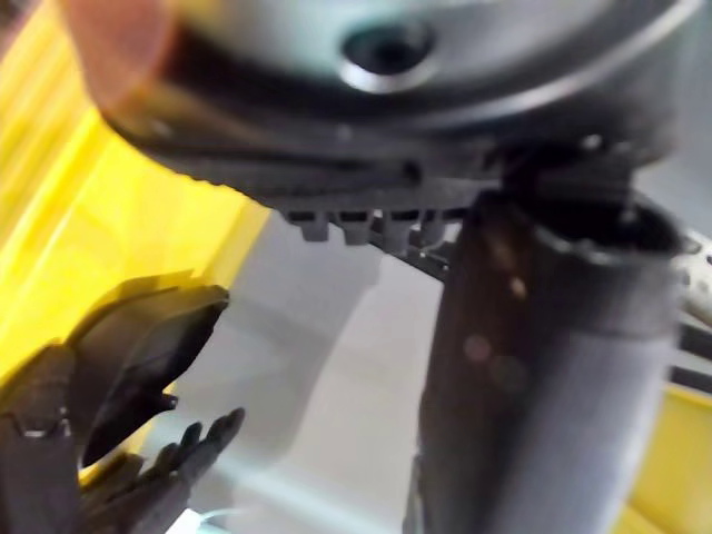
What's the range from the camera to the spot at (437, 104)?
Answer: around 4.5 cm
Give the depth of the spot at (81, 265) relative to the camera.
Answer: around 20.2 cm
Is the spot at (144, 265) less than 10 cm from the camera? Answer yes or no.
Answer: no
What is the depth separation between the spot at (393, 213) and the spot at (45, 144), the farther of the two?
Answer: around 6.2 cm
